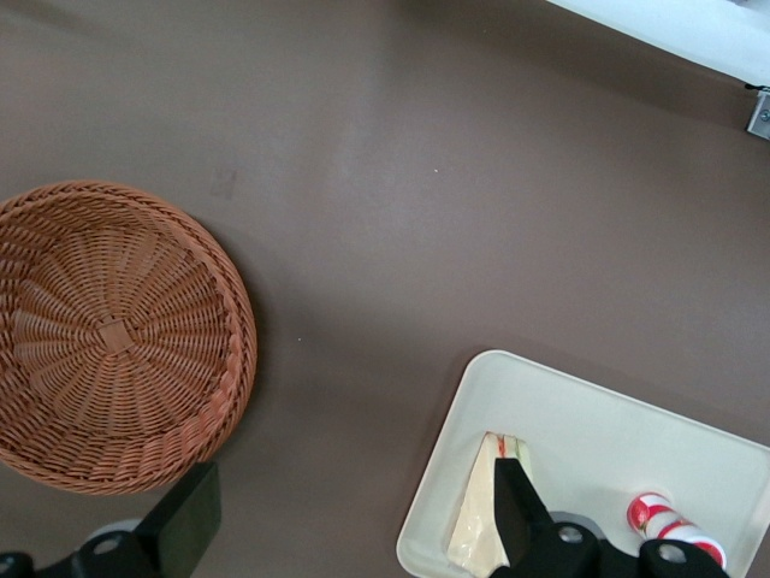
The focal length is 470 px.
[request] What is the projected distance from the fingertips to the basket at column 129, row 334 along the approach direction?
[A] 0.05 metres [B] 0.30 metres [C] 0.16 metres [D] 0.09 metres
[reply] B
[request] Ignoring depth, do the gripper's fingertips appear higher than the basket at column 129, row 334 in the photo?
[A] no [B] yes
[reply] A
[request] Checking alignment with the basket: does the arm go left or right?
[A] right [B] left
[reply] B
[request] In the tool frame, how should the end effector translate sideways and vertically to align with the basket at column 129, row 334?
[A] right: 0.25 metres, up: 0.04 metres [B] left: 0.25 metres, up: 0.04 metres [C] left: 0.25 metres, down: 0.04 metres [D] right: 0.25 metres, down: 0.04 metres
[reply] C
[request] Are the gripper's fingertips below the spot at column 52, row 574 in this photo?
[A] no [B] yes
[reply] A
